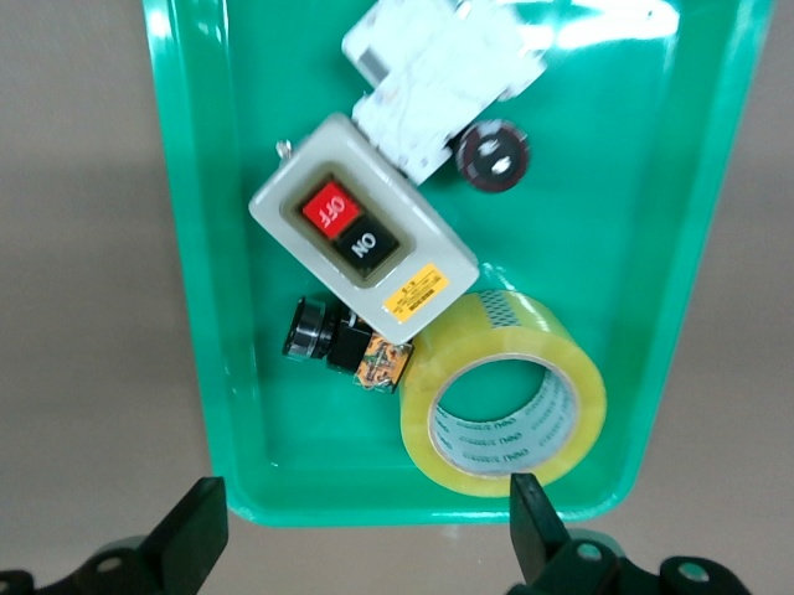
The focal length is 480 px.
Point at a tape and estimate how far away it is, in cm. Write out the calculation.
Pixel: (469, 458)
Edges: (419, 468), (569, 335)
Size in the image = √((569 - 419)² + (468 - 335)²) = 200 px
Real size ≈ 11.0 cm
Distance from the camera = focal length · real size / size in the image = 480 · 11.0 / 200 = 26.4 cm
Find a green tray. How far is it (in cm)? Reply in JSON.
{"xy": [629, 120], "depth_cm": 24.2}
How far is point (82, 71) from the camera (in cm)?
22.3
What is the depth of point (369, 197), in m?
0.204
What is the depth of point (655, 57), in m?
0.231
